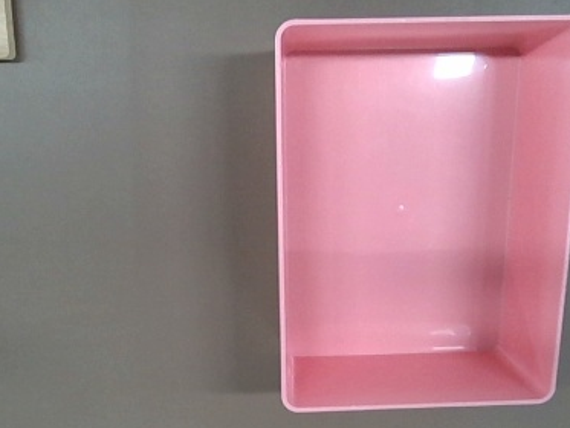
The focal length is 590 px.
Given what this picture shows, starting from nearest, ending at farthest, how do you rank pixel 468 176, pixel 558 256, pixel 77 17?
pixel 558 256, pixel 77 17, pixel 468 176

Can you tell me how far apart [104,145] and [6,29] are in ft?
0.422

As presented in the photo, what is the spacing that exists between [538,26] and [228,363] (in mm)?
411

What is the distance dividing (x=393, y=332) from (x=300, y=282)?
110mm

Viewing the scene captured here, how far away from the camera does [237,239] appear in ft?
1.898

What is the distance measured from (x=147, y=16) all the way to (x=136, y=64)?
4.4 cm

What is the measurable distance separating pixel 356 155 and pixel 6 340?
0.395 metres

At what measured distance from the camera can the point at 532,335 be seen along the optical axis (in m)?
0.546

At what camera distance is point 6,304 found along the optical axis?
0.575 metres

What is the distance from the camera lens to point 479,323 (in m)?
0.603

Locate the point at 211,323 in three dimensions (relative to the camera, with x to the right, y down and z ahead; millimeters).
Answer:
(-74, 111, 590)

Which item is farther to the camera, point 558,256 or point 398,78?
point 398,78

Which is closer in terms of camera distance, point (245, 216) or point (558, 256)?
point (558, 256)

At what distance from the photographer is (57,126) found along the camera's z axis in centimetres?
55.3

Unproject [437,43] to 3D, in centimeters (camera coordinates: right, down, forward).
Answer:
(13.3, -14.7, 53.3)

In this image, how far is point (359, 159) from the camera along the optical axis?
0.571 metres

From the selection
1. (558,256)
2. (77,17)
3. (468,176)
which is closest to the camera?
(558,256)

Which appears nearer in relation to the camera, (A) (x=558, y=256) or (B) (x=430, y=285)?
(A) (x=558, y=256)

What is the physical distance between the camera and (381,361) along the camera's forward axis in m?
0.587

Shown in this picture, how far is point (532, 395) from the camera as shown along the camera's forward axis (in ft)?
1.717

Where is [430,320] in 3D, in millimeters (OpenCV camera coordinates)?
(148, 109, 600)

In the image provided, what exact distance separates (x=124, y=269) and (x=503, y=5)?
1.415 ft

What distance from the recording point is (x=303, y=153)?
0.567 meters
